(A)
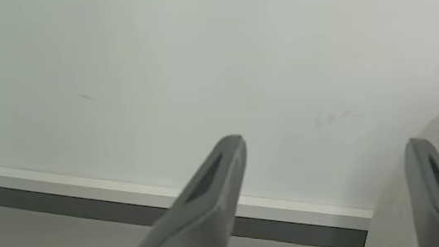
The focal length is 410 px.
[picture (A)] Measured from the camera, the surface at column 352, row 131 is 446 mm away.
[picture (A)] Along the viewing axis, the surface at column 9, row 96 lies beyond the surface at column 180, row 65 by 91 mm.
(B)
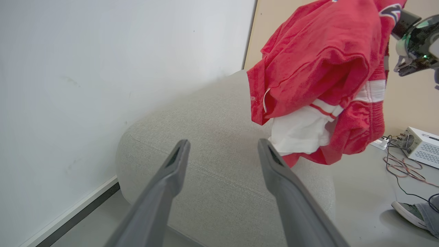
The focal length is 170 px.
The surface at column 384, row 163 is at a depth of 1041 mm.
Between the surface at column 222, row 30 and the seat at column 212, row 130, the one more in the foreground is the seat at column 212, row 130.
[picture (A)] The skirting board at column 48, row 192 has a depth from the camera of 612 mm.
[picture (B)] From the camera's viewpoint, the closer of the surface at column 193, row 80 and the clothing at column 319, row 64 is the clothing at column 319, row 64.
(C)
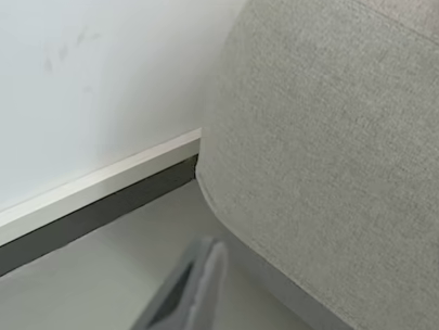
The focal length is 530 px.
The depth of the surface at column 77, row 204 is 542 mm.
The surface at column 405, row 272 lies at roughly 342 mm from the camera.
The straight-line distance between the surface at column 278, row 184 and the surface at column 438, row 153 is 132 mm.
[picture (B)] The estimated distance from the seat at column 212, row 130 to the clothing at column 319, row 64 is 309 mm.
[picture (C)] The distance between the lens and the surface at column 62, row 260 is 556 mm.
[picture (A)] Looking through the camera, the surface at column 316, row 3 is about 383 mm away.
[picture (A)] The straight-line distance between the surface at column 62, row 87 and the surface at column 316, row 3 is 311 mm.
